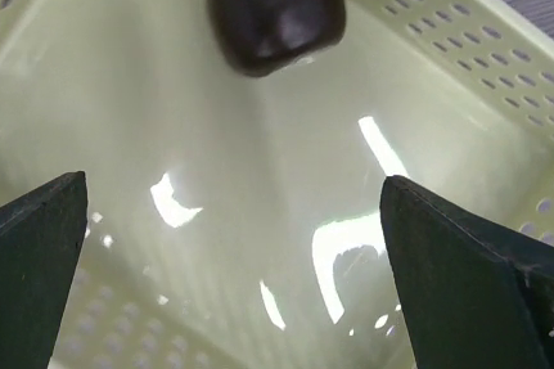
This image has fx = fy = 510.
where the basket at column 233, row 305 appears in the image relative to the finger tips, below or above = below
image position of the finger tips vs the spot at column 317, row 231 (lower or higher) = higher
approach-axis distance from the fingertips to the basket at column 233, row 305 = 1.7 centimetres
